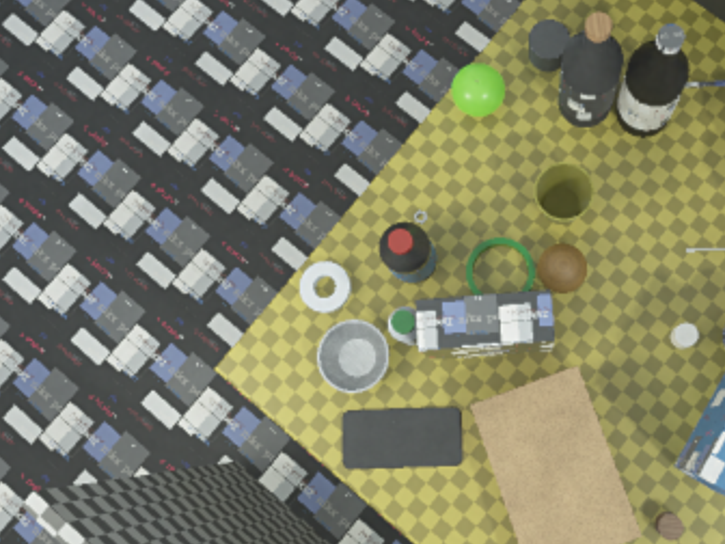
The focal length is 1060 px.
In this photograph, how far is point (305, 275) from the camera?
57.45 inches

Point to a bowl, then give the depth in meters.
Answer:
[352, 357], 1.449 meters

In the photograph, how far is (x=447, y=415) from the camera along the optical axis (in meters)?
1.415

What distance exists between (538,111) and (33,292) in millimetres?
1196

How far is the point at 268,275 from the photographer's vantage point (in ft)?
7.006

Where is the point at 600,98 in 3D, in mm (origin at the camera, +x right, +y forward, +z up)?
(304, 1314, 221)

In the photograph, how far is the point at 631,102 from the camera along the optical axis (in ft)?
4.313

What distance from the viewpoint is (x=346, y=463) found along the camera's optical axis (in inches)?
56.20

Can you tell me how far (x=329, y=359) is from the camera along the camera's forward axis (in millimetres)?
1443

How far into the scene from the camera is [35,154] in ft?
7.367

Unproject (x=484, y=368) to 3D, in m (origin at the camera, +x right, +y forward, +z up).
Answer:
(0.165, 1.424, -0.128)

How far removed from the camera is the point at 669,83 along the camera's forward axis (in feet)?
4.023

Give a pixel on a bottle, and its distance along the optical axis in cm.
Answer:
[652, 83], 123.0 cm
